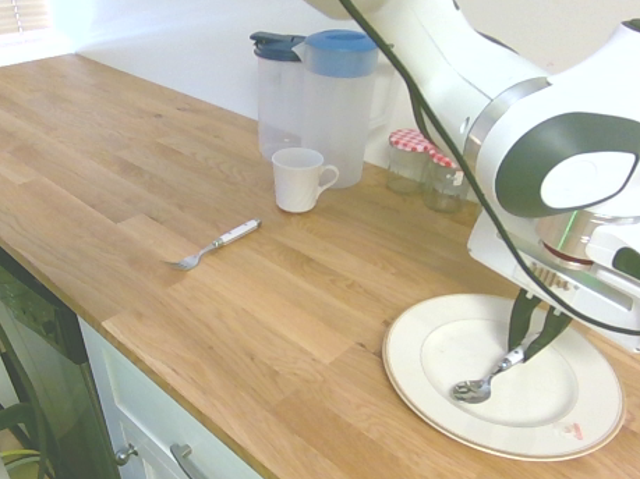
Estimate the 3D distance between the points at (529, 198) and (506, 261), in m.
0.184
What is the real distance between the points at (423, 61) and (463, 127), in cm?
6.2
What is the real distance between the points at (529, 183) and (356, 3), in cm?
18.3
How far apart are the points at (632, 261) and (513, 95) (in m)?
0.174
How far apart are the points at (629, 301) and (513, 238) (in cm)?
11.7
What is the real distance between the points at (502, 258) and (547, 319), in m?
0.077
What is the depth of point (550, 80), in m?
0.393
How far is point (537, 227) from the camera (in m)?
0.500
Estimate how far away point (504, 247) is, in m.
0.560
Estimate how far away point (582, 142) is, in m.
0.366
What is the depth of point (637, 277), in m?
0.448
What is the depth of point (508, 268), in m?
0.567
